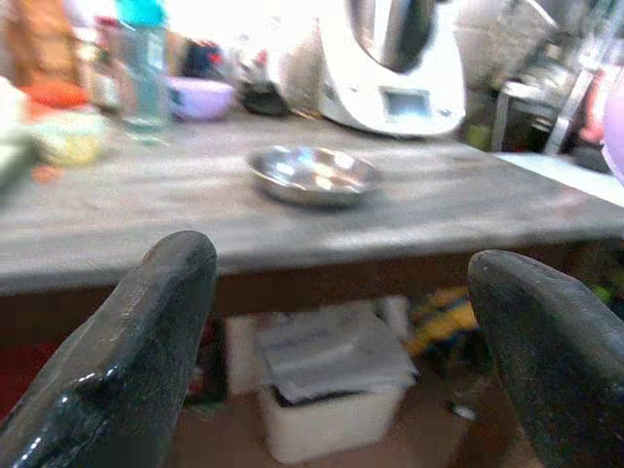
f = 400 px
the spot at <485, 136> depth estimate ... 1016 mm
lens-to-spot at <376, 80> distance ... 754 mm
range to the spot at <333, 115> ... 796 mm
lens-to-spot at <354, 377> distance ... 832 mm
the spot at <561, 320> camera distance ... 69 mm
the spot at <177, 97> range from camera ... 683 mm
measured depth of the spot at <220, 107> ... 736 mm
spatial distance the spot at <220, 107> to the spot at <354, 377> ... 604 mm
